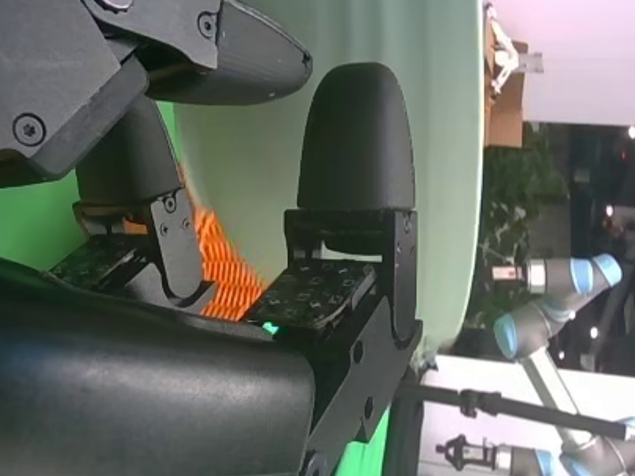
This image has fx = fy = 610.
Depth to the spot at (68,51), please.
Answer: about 3.7 inches
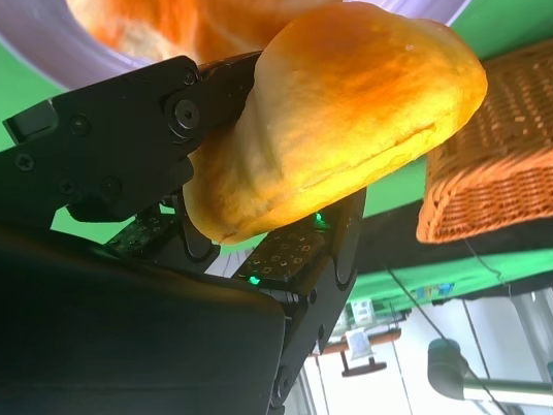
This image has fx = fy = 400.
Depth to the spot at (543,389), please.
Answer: about 45.3 inches
